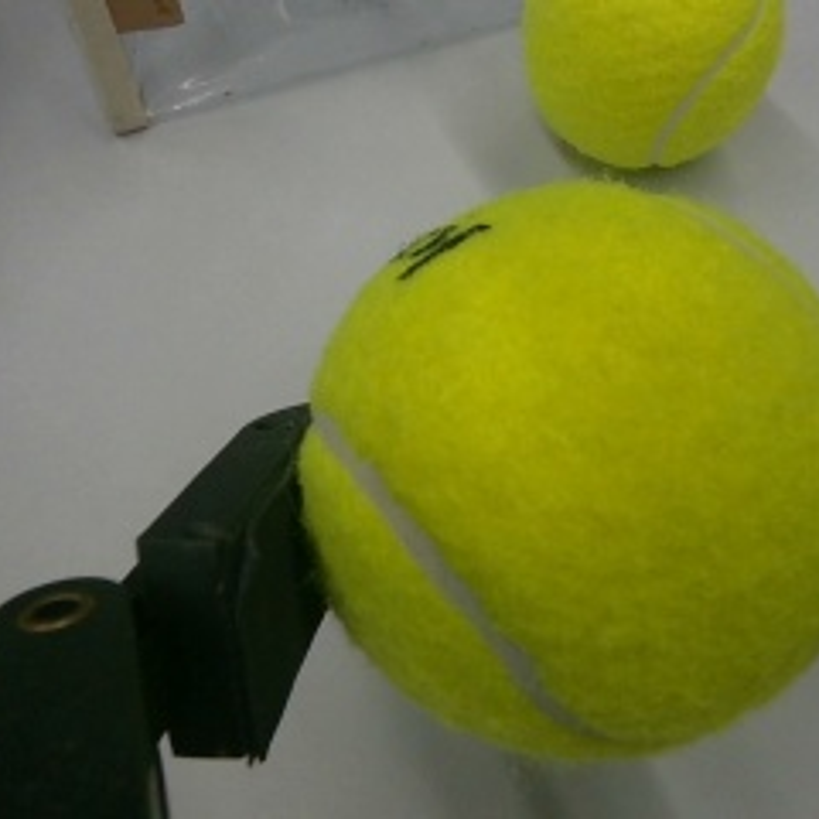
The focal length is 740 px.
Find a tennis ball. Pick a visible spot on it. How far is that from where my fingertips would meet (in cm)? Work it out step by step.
Where the fingertips would meet: pixel (569, 451), depth: about 11.2 cm
Tennis ball: pixel (595, 476), depth: about 6.4 cm
Forward = object depth - fingertip depth = 6.4 - 11.2 = -4.8 cm
Right of the fingertips: about -0.2 cm
Down from the fingertips: about -0.1 cm
Straight-line distance = sqrt(forward^2 + right^2 + down^2) = sqrt((-4.8)^2 + (-0.2)^2 + (-0.1)^2) = 4.8 cm
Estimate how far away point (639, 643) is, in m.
0.065
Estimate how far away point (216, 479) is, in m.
0.078
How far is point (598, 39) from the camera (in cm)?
17.0
